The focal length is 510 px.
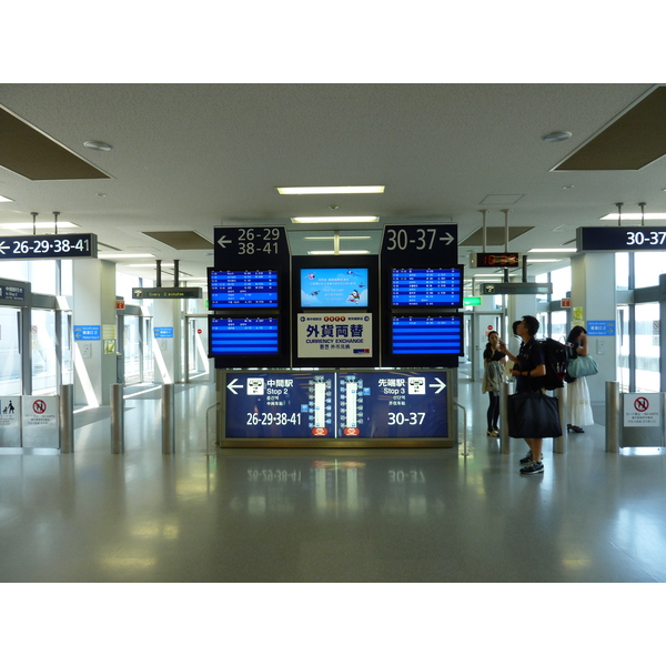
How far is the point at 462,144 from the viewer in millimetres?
4801

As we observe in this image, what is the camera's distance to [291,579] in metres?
3.34

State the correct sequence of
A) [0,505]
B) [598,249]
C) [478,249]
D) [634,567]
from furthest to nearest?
[478,249] → [598,249] → [0,505] → [634,567]

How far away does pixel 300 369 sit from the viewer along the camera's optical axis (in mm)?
7570

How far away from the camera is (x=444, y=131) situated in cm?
445

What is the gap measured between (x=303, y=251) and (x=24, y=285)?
19.1 feet

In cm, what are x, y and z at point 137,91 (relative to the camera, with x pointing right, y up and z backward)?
(-138, 170, -360)

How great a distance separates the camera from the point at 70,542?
3994 mm

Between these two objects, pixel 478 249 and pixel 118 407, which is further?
pixel 478 249

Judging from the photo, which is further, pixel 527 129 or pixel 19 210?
pixel 19 210

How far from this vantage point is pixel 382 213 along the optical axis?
7.83 metres

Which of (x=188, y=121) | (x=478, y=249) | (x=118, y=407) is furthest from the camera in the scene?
(x=478, y=249)

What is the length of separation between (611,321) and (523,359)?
21.6ft

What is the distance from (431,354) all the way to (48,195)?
5.51 meters

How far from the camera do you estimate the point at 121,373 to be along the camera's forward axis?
13.3 m

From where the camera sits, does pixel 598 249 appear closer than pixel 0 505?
No

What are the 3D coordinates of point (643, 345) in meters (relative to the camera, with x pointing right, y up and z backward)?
(7.34, -0.30, -12.07)

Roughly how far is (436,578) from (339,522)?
47.7 inches

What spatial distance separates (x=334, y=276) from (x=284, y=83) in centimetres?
411

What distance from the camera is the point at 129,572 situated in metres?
3.45

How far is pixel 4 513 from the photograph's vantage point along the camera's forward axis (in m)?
4.72

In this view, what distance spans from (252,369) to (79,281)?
6746 millimetres

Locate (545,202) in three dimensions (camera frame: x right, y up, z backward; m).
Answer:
(2.98, 1.83, -7.14)
